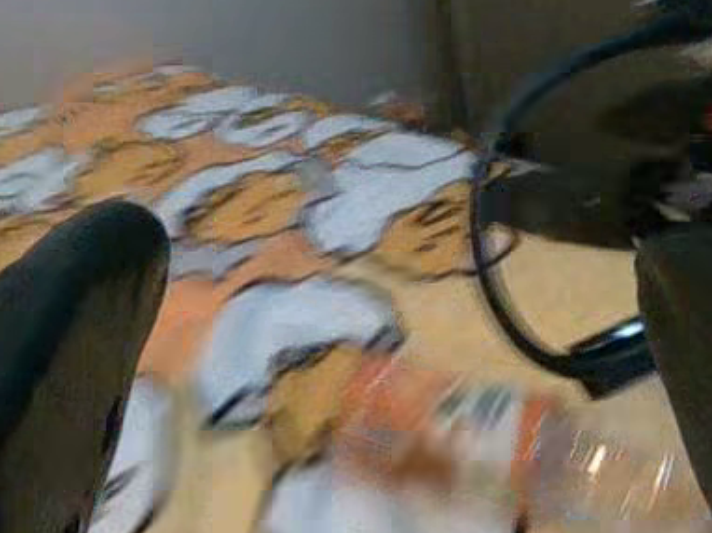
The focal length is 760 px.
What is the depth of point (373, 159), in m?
0.594
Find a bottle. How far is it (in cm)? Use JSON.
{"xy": [403, 423], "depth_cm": 31.9}
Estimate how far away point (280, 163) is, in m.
0.629
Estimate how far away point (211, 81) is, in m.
0.866
